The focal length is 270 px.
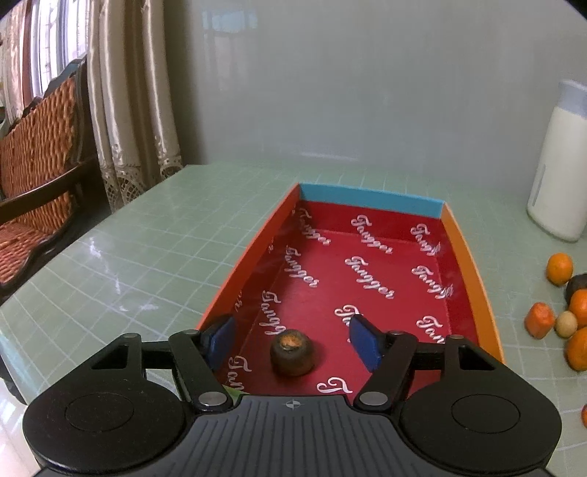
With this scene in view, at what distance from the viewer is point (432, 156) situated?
440 millimetres

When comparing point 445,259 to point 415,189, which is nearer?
point 445,259

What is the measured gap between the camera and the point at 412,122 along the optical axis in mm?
420

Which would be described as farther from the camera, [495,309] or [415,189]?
[415,189]

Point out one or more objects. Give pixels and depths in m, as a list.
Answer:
- box (473,279): 0.169 m
- green gridded table (128,257): 0.286 m
- single dark brown fruit (292,353): 0.159 m

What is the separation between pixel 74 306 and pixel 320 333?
0.25 metres

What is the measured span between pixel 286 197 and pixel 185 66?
1.695 ft

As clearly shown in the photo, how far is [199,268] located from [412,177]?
0.42 metres

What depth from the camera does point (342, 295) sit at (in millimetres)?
233

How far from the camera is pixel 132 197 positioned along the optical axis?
552mm

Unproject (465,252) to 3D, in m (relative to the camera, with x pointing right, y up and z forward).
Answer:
(0.139, 0.001, 0.191)

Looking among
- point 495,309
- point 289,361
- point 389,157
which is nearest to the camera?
point 289,361

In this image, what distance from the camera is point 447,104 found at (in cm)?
37.5

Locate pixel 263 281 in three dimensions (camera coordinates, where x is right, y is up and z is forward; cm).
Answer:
(-2.5, -2.3, 22.3)

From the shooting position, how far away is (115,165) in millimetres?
507

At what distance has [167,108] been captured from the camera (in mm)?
514

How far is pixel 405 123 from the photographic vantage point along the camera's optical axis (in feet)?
1.40

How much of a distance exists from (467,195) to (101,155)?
780mm
